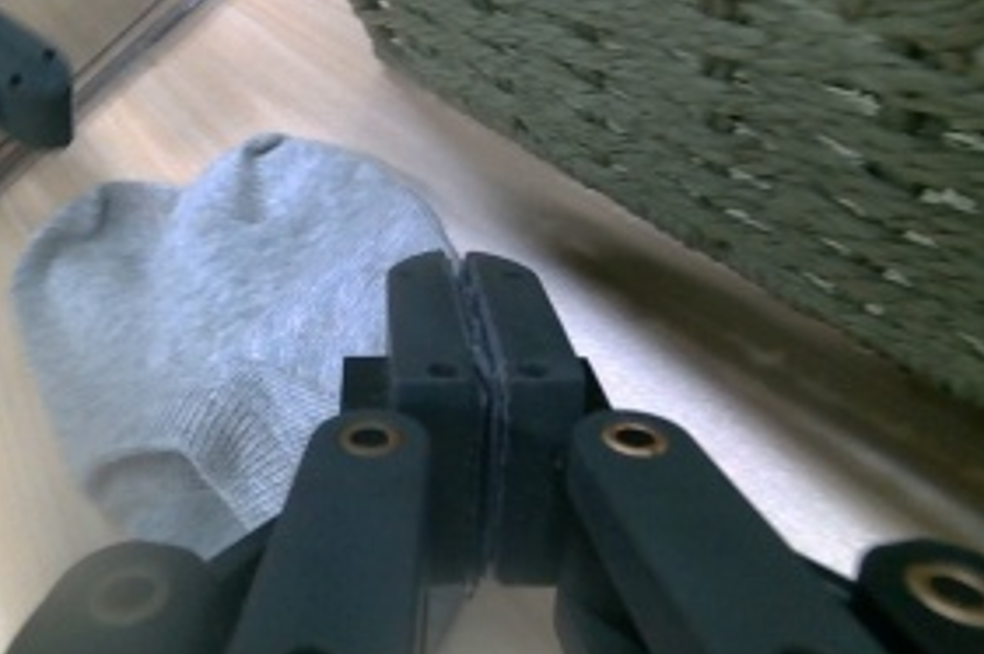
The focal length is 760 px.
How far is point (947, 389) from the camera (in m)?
0.123
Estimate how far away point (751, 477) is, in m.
0.131
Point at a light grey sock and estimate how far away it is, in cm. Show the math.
Position in the image: (201, 288)
Edge pixels: (85, 483), (307, 144)
Apparent span = √((307 − 85)² + (483 − 144)²) = 405 px
Actual span ≈ 10.0 cm
Depth = focal length × actual span ÷ apparent span = 760 × 10.0 ÷ 405 = 18.8 cm
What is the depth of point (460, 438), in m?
0.079
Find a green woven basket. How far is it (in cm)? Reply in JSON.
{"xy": [793, 36], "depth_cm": 9.6}
